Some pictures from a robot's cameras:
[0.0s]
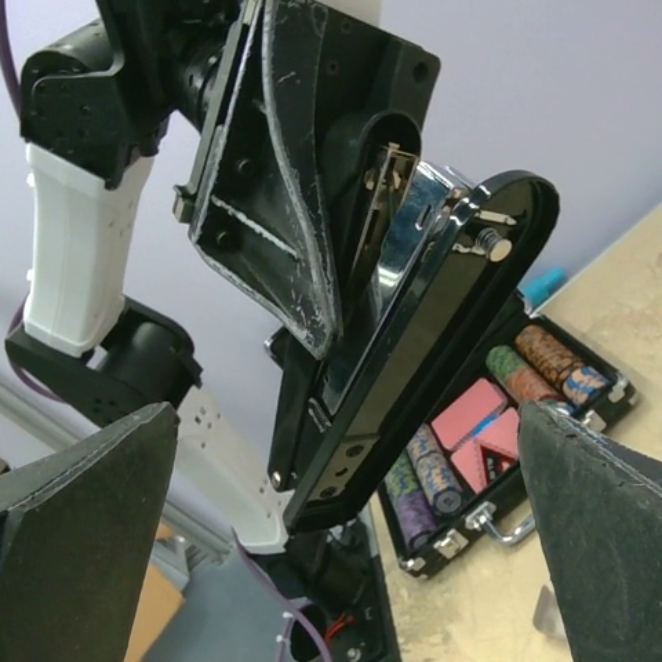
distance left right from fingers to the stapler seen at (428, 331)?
26 millimeters right
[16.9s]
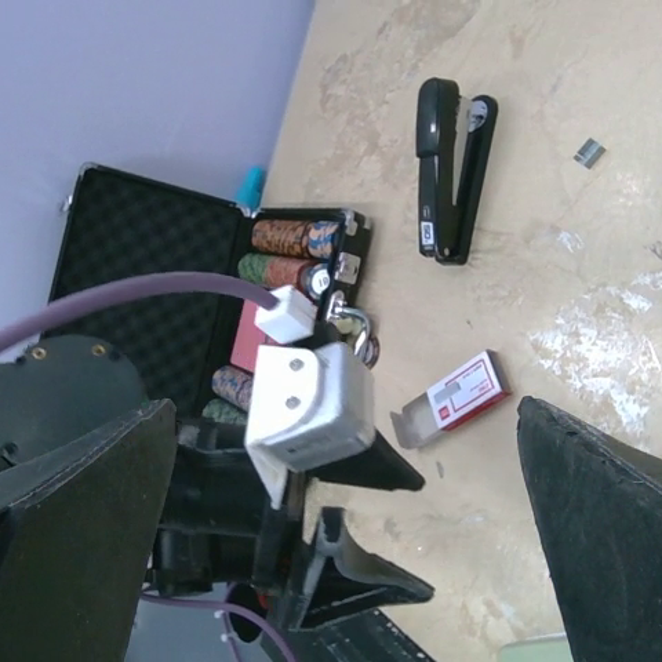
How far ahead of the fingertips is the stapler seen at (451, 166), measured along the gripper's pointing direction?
~367 millimeters
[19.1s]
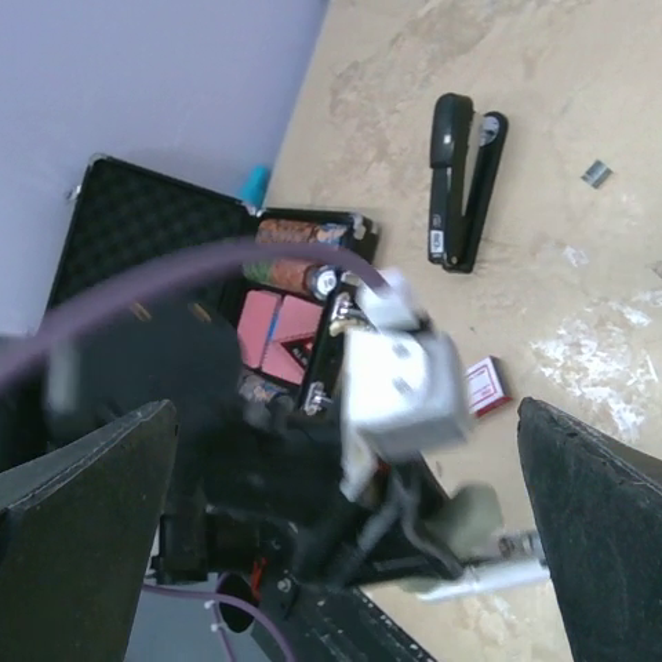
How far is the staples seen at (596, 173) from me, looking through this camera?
~465 millimeters
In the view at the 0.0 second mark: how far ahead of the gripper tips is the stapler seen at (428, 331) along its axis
~42 millimeters
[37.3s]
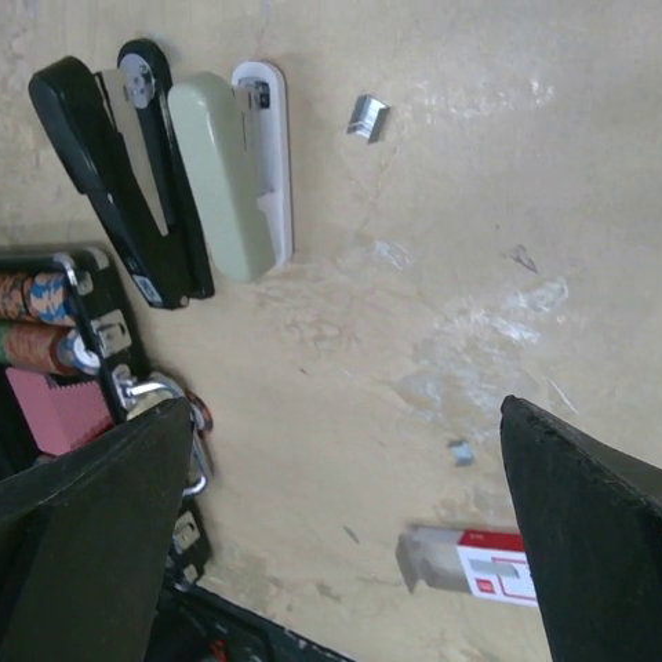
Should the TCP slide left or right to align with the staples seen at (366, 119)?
Right
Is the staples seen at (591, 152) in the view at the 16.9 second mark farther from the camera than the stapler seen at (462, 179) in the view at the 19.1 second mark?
No
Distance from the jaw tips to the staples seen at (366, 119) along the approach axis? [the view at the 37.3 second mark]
~181 millimeters
